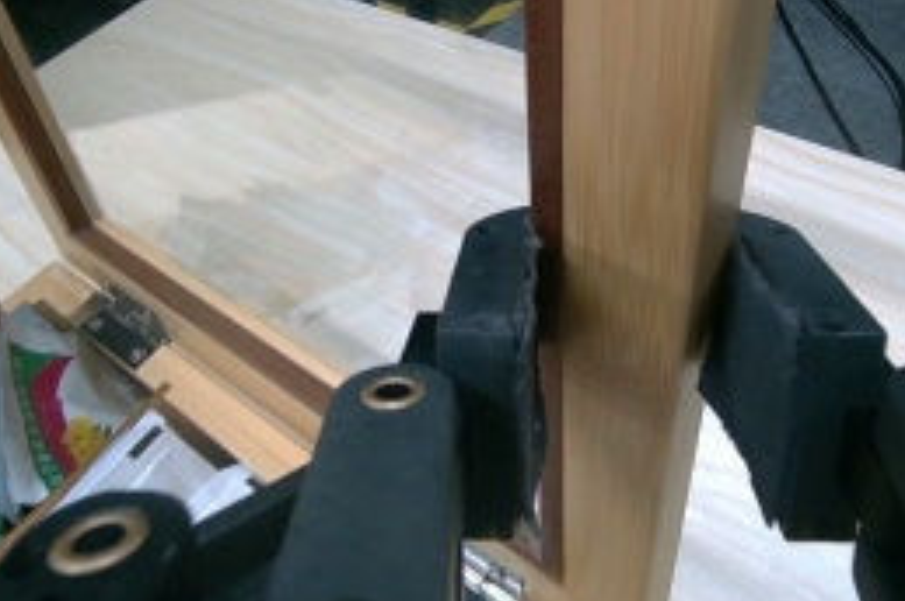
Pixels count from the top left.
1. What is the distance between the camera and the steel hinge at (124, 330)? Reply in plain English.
Estimated at 236 mm.
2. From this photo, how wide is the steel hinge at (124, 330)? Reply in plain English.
It's about 20 mm across.
